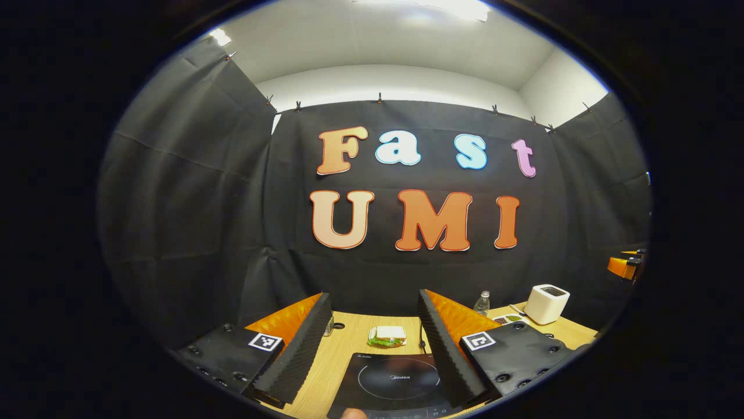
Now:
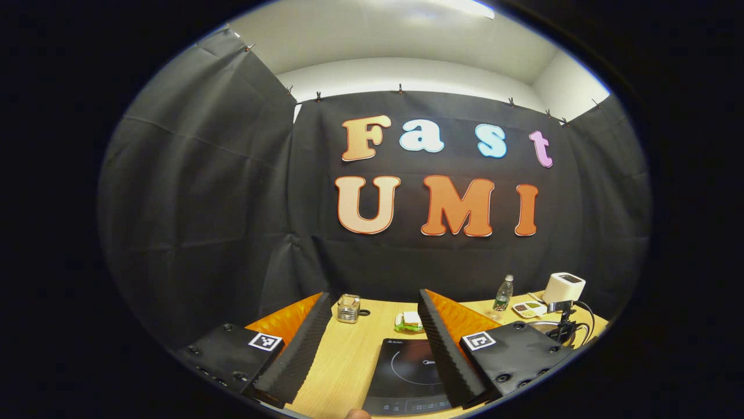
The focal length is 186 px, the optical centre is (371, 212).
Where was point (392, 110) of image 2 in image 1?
[370, 121]
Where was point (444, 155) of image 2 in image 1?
[420, 167]
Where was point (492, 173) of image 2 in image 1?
[470, 185]
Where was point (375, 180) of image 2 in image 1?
[349, 195]
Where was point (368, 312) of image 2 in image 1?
[343, 325]
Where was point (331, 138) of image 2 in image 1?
[307, 150]
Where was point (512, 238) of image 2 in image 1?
[491, 251]
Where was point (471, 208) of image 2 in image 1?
[447, 222]
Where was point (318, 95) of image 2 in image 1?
[298, 105]
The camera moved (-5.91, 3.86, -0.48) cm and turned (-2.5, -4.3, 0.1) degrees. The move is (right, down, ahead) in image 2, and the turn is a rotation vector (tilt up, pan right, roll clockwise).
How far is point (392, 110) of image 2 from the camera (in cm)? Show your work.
Same point in image 1: (370, 121)
Lens distortion: too large to triangulate
Depth by eye ≈ 89.6 cm
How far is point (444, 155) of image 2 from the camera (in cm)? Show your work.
Same point in image 1: (420, 167)
Lens distortion: too large to triangulate
Depth by eye ≈ 83.0 cm
